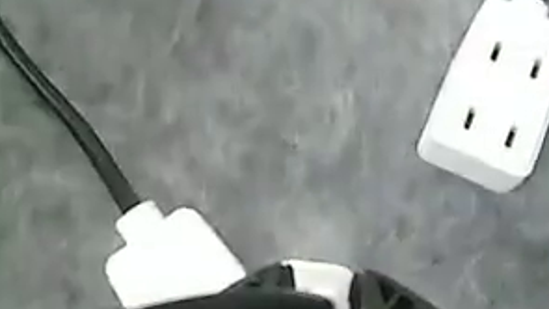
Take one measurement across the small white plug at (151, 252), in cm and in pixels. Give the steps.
True span ≈ 2.9 cm
Endpoints: (108, 261), (219, 239)
Apparent span = √((219 - 108)² + (261 - 239)²) = 113 px
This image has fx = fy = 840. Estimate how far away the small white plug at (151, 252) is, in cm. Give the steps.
Distance = focal length × true span / apparent span = 840 × 2.9 / 113 = 21.6 cm
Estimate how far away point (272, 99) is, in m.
0.242
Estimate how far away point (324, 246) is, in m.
0.234
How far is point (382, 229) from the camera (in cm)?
23.6
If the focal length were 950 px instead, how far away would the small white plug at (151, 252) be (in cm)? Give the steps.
Distance = focal length × true span / apparent span = 950 × 2.9 / 113 = 24.4 cm
